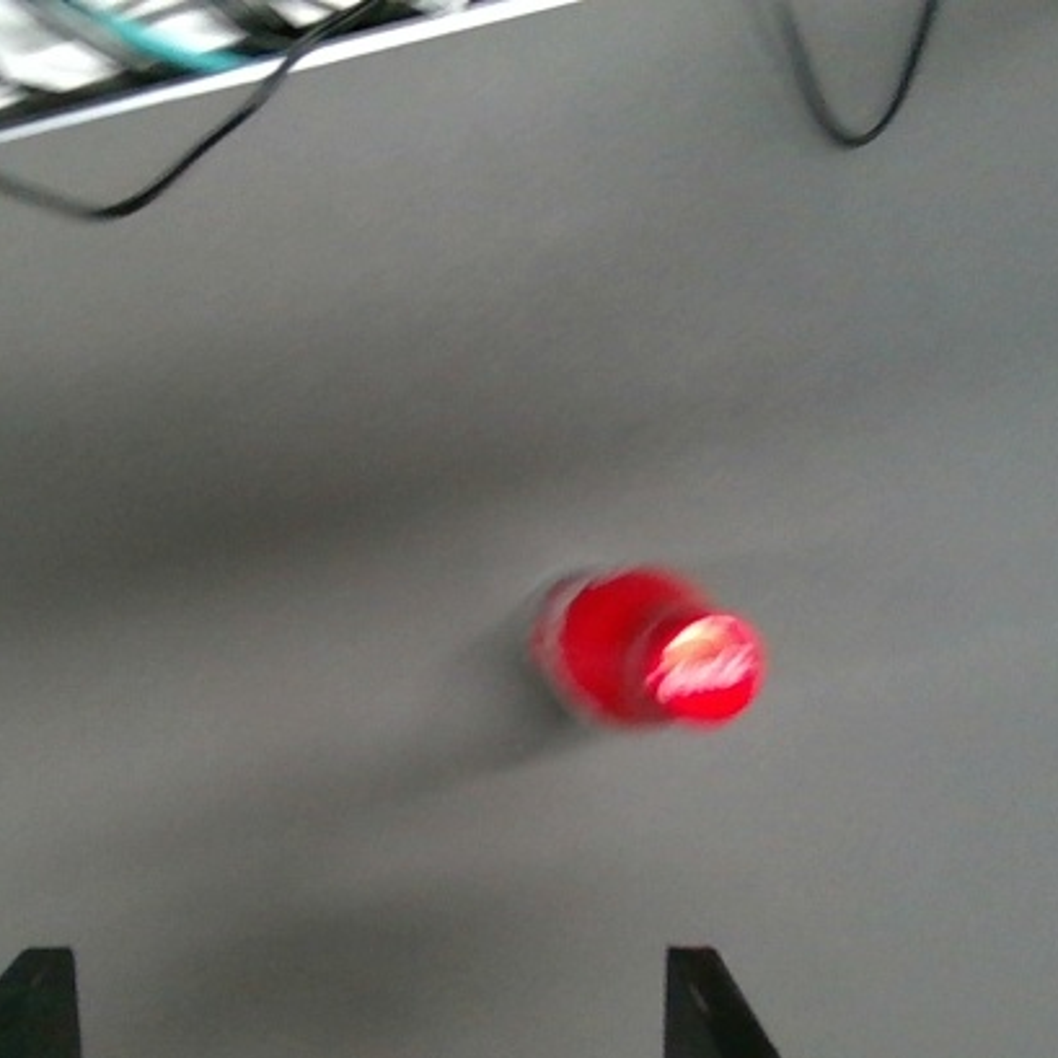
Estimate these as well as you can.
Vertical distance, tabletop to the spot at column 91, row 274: 0.0 in
